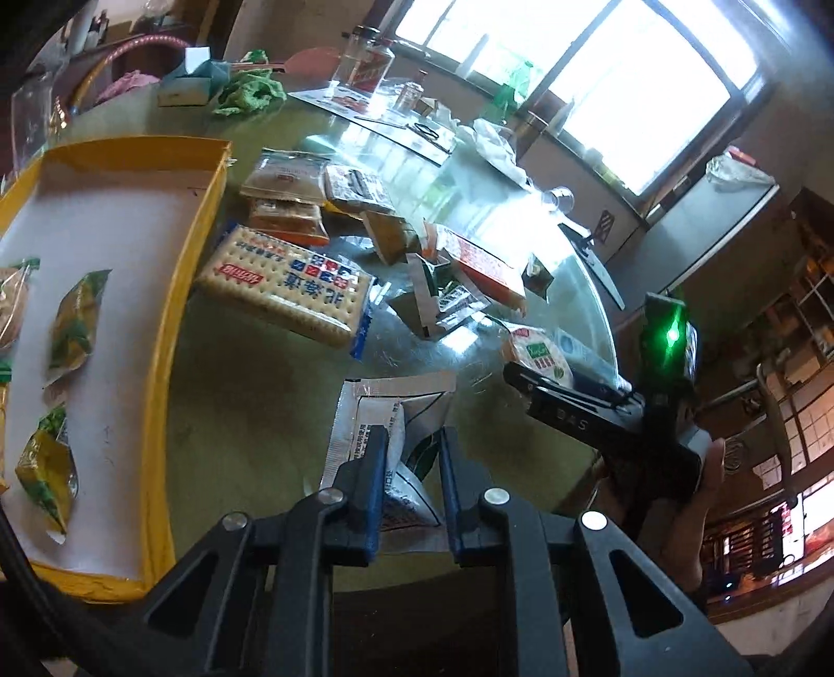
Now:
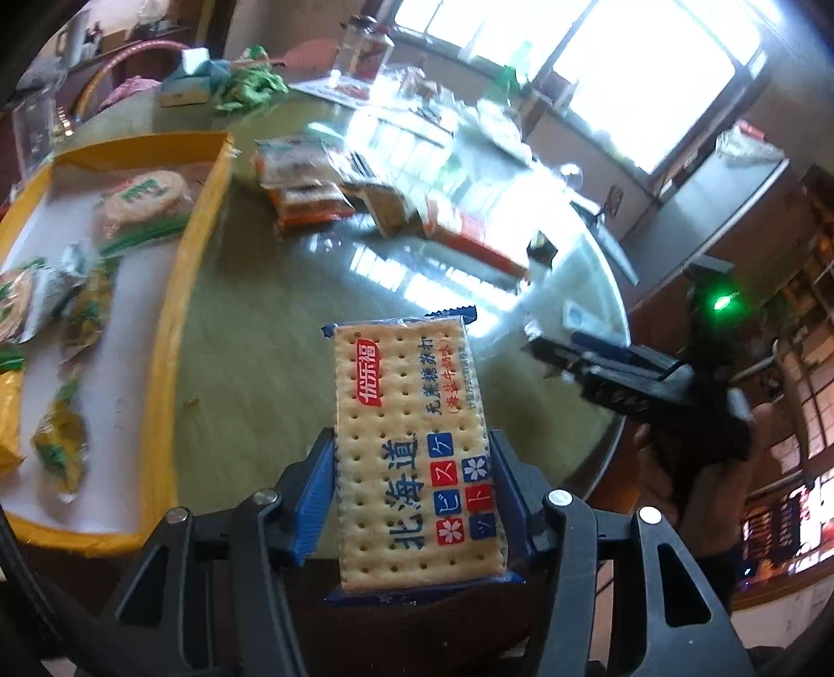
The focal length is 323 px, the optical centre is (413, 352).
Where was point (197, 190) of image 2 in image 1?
[192, 201]
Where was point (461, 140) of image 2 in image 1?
[456, 159]
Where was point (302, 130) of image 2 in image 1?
[298, 141]
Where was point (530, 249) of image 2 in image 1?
[526, 276]
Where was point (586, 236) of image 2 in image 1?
[577, 262]
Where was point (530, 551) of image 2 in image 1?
on the gripper
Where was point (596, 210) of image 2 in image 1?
[585, 234]
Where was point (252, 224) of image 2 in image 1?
hidden
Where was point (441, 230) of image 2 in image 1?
[440, 256]
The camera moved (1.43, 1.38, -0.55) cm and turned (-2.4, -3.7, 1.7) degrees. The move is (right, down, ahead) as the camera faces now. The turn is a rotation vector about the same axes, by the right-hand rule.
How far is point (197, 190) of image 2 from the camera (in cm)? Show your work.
Same point in image 1: (192, 201)
Lens distortion: too large to triangulate
Depth by eye ≈ 20.2 cm
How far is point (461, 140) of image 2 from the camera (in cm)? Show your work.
Same point in image 1: (456, 159)
Lens distortion: too large to triangulate
Depth by eye ≈ 50.3 cm
